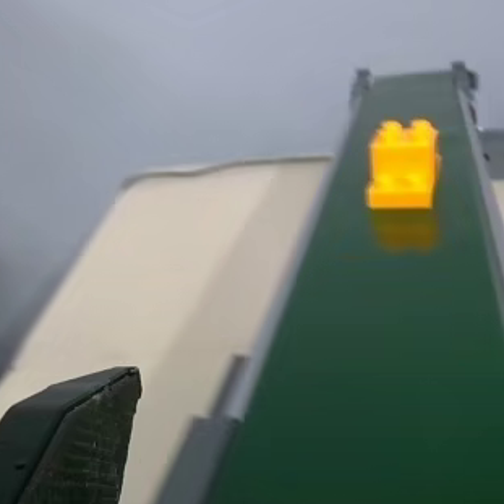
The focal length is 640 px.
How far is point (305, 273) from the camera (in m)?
0.26
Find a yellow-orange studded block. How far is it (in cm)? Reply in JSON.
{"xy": [402, 154], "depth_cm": 31.1}
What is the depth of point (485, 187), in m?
0.32
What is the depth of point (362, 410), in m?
0.18
